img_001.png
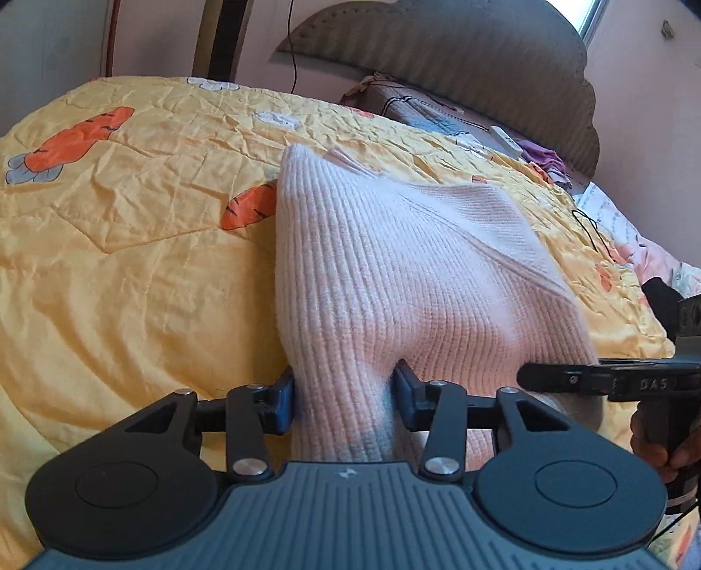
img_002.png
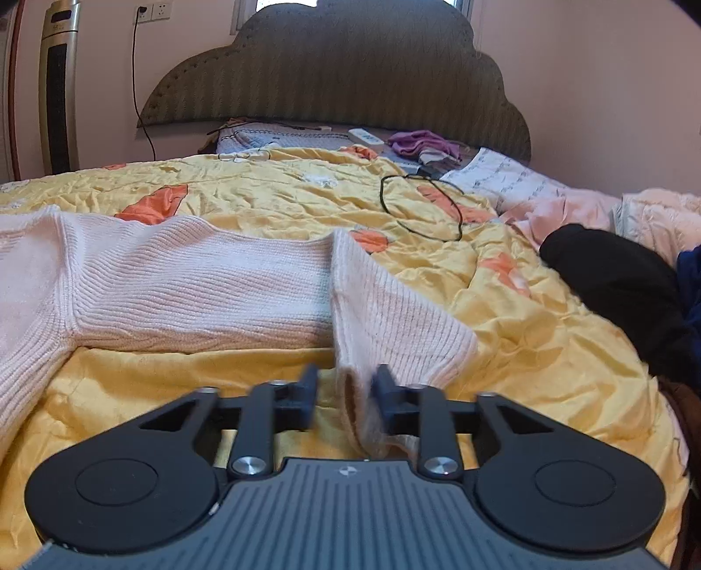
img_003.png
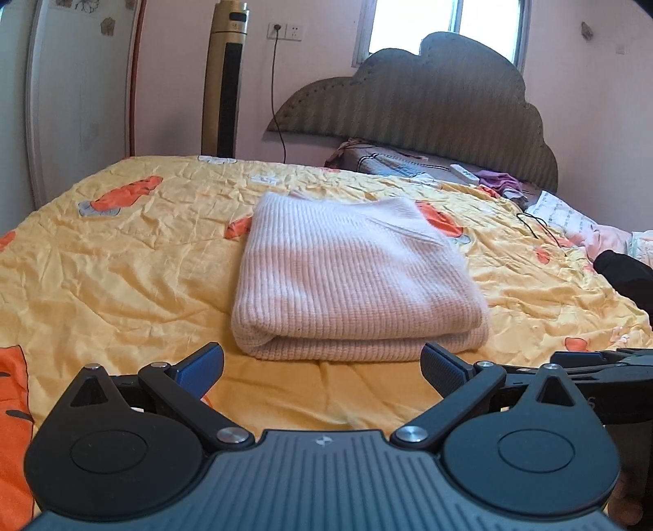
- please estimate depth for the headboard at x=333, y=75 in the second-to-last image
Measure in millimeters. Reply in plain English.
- The depth is 1158 millimetres.
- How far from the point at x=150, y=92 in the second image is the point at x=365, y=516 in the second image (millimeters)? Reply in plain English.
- Just about 1480 millimetres.
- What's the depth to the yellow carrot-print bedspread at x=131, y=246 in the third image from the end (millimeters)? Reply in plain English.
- Roughly 195 millimetres from the viewpoint.
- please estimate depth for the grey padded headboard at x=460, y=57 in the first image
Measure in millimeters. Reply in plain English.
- Roughly 1110 millimetres.
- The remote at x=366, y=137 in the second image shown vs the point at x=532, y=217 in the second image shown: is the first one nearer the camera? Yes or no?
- no
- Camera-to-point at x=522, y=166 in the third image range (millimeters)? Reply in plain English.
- Approximately 1675 millimetres.
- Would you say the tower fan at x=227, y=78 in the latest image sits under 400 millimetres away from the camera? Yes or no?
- no
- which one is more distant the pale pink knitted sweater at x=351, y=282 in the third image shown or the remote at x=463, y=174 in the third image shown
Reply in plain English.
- Farther: the remote
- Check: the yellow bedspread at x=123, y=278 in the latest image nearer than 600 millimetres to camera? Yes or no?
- yes
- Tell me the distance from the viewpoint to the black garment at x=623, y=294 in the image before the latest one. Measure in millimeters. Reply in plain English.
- 265 millimetres, roughly.
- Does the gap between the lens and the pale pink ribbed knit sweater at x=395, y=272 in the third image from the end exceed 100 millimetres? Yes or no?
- yes
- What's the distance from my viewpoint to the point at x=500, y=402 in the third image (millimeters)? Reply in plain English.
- About 83 millimetres.
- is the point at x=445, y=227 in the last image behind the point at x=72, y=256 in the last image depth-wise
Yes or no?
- yes
